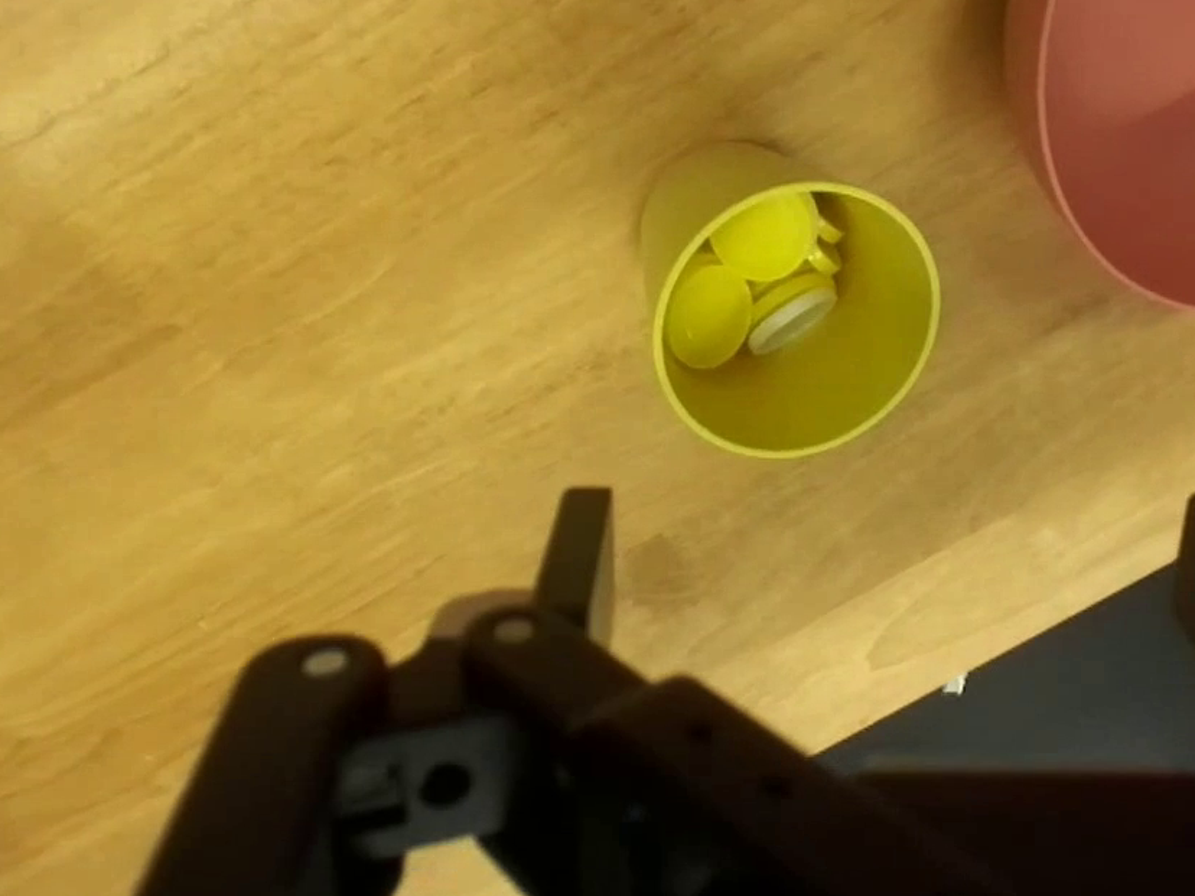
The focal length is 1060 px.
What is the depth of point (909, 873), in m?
0.07
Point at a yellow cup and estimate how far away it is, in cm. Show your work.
Position in the image: (794, 400)
Edges: (653, 312), (937, 279)
Size in pixels = sqrt((937 - 653)**2 + (312 - 279)**2) = 286 px
Actual size ~ 7.8 cm
Distance = focal length * actual size / size in pixels = 1060 * 7.8 / 286 = 28.9 cm
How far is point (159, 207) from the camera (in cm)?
30.9
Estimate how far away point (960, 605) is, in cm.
44.8
